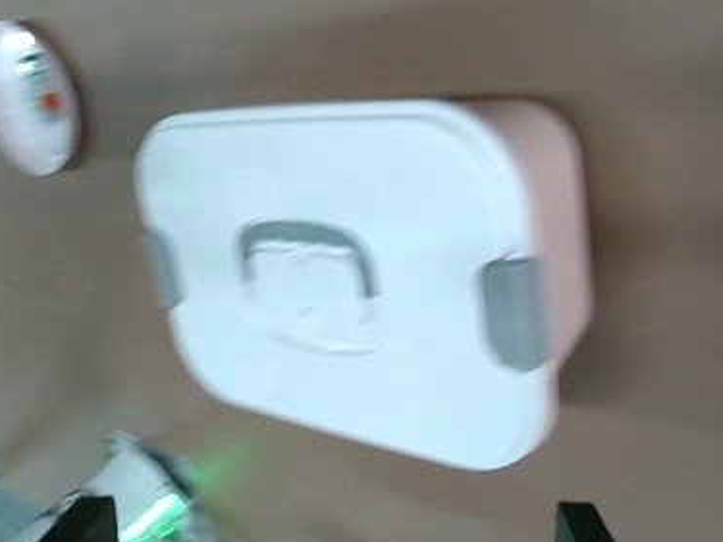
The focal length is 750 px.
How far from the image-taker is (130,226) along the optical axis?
905mm

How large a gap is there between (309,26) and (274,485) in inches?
22.26

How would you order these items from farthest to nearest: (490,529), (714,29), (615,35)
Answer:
1. (490,529)
2. (615,35)
3. (714,29)

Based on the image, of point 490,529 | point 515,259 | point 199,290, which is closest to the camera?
point 515,259

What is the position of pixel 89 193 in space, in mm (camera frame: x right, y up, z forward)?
(-335, 96, 931)

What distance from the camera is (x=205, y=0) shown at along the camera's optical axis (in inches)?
26.94

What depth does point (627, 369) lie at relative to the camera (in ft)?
1.846

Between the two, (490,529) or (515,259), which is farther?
(490,529)

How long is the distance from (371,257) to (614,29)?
0.708ft

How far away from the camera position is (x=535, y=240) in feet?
1.330

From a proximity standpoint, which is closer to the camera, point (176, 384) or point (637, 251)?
point (637, 251)

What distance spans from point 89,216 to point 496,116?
0.654m

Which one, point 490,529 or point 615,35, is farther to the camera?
point 490,529

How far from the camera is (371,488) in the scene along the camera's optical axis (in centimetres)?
81.6

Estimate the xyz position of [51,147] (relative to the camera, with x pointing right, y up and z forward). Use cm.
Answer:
(-37.6, 15.0, 91.5)

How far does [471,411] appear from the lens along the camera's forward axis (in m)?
0.465

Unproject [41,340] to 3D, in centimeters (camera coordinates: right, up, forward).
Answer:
(-49.6, -10.7, 118.0)

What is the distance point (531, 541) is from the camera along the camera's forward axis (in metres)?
0.697

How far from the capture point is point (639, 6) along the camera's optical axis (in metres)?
0.457

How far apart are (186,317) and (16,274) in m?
0.652

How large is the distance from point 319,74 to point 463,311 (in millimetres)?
291

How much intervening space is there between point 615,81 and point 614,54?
0.018 m

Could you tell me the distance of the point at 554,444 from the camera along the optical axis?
25.00 inches
